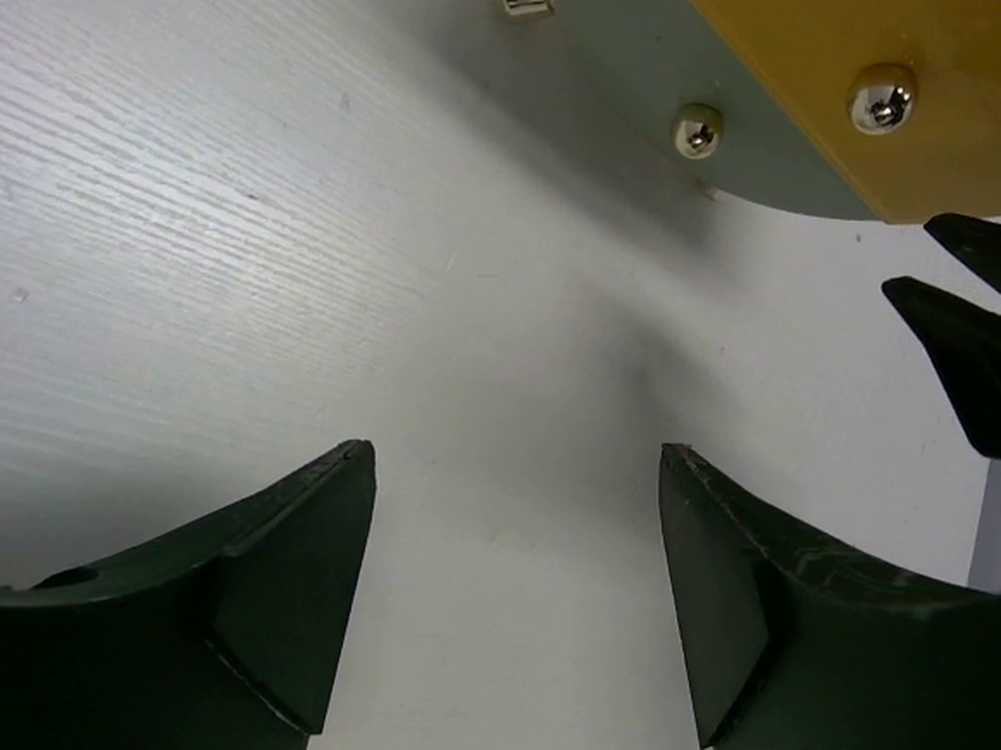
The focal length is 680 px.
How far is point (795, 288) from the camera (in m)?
0.46
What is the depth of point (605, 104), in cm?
33.5
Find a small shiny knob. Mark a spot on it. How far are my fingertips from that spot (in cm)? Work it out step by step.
Where the fingertips would meet: at (514, 457), depth ~ 14.9 cm
Small shiny knob: at (882, 97), depth ~ 21.7 cm
Ahead = object depth - fingertip depth = 21.7 - 14.9 = 6.8 cm
Right of the fingertips ~ 11.7 cm
Down from the fingertips ~ -10.8 cm
Straight-line distance = sqrt(ahead**2 + right**2 + down**2) = sqrt(6.8**2 + 11.7**2 + (-10.8)**2) = 17.3 cm
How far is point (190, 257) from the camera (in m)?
0.22
